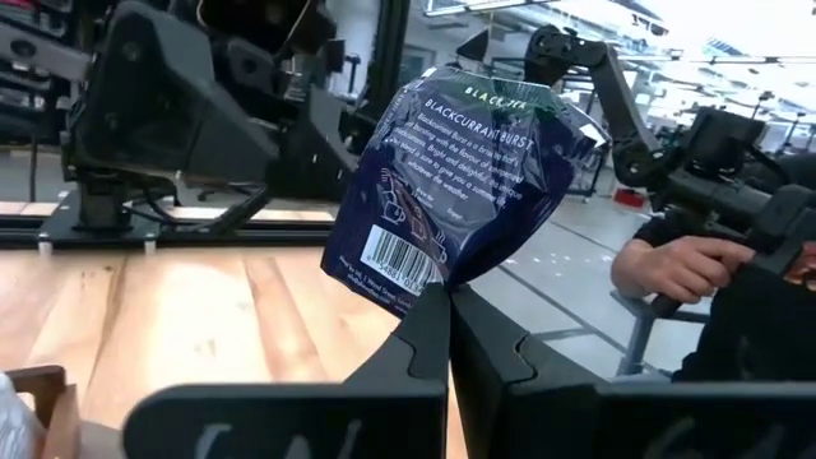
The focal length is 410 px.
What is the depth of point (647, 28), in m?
4.661
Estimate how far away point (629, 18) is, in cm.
469.1
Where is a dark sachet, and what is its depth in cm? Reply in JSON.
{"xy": [480, 145], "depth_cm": 10.5}
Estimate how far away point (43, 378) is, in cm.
24.2
